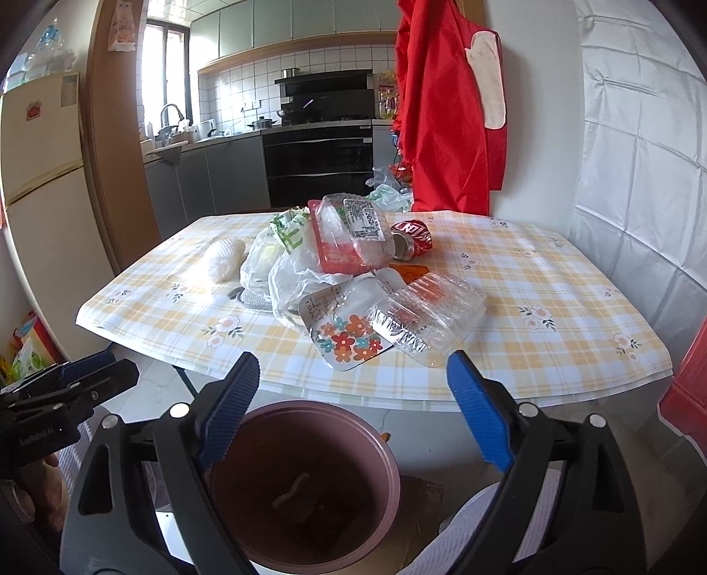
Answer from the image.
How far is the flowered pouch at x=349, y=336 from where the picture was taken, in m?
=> 0.327 metres
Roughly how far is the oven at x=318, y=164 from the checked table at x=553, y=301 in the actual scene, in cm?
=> 202.2 centimetres
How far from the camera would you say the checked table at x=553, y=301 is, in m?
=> 0.376 metres
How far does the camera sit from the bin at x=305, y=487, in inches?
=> 17.5 inches
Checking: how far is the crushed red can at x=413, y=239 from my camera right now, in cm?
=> 47.8 centimetres
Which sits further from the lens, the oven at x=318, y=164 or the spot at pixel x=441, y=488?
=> The oven at x=318, y=164
